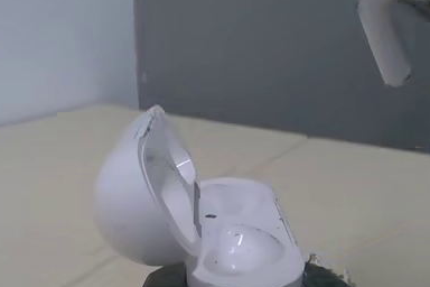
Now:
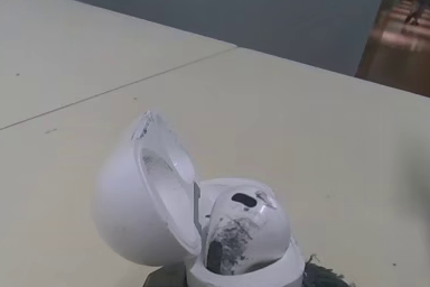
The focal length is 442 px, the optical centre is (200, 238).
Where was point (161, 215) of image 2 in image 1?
moved
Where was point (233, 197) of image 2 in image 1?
moved
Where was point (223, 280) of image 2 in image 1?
moved
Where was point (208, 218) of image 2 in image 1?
moved
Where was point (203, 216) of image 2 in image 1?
moved
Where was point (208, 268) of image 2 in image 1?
moved
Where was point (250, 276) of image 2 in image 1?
moved
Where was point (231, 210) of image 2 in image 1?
moved
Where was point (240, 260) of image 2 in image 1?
moved
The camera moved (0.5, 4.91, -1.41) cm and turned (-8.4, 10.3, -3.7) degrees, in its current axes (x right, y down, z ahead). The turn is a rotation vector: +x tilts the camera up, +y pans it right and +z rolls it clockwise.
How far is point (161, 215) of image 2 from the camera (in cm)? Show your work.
In image 1: it moved, so can't triangulate
Depth by eye ~ 7.0 cm
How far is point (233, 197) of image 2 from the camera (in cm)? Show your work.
In image 1: it moved, so can't triangulate
Depth by eye ~ 7.6 cm
